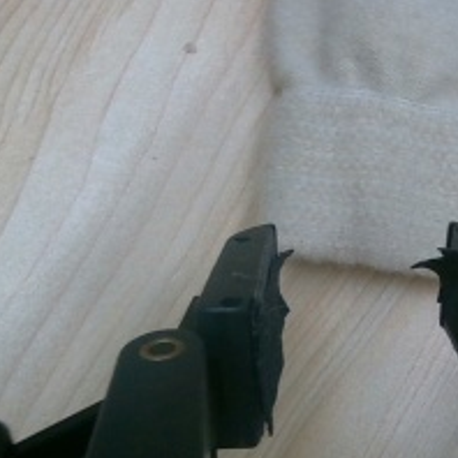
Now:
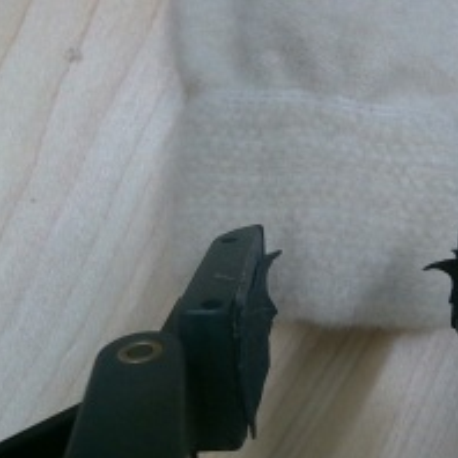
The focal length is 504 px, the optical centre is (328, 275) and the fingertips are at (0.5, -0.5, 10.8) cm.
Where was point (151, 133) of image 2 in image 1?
[247, 111]
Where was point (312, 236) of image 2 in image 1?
[373, 201]
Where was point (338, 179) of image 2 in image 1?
[394, 159]
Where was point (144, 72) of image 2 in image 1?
[244, 65]
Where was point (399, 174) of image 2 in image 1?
[439, 159]
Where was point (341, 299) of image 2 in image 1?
[392, 249]
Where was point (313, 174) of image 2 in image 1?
[375, 154]
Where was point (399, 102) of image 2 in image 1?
[443, 104]
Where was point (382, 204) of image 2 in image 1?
[426, 181]
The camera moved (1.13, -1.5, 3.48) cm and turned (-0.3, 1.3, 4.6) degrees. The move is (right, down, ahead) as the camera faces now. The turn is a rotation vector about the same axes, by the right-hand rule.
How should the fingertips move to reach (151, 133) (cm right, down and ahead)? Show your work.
In image 1: (247, 111)
Lens distortion: small
With the camera's turn undone = (247, 111) rotated by (0.3, -1.3, -4.6) degrees = (222, 115)
Parallax in x = 222 - 151 = 71 px
Pixels from centre = 222 - 328 = -106 px
Depth = (focal length * move right - pixels from centre * move ahead) / parallax = (504 * 1.13 - (-106) * 3.48) / 71 = (569.52 - (-368.88)) / 71 = 938.4 / 71 = 13.2 cm
Right of the camera = (x - centre x) * depth / focal length = (151 - 328) * 13.2 / 504 = -4.6 cm
Down from the camera = (y - centre y) * depth / focal length = (133 - 275) * 13.2 / 504 = -3.7 cm
Offset = (right, down, depth) - fingertips = (-4.6, -3.7, 13.2) - (0.5, -0.5, 10.8) = (-5.1, -3.2, 2.4) cm
Would the fingertips close on that exact spot? no
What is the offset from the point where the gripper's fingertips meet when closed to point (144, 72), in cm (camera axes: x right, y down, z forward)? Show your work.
In image 1: (244, 65)
Lens distortion: small
With the camera's turn undone = (244, 65) rotated by (0.3, -1.3, -4.6) degrees = (215, 69)
Parallax in x = 215 - 144 = 71 px
Pixels from centre = 215 - 328 = -113 px
Depth = (focal length * move right - pixels from centre * move ahead) / parallax = (504 * 1.13 - (-113) * 3.48) / 71 = (569.52 - (-393.24)) / 71 = 962.76 / 71 = 13.6 cm
Right of the camera = (x - centre x) * depth / focal length = (144 - 328) * 13.6 / 504 = -5.0 cm
Down from the camera = (y - centre y) * depth / focal length = (72 - 275) * 13.6 / 504 = -5.5 cm
Offset = (right, down, depth) - fingertips = (-5.0, -5.5, 13.6) - (0.5, -0.5, 10.8) = (-5.5, -5.0, 2.8) cm
Would the fingertips close on that exact spot? no
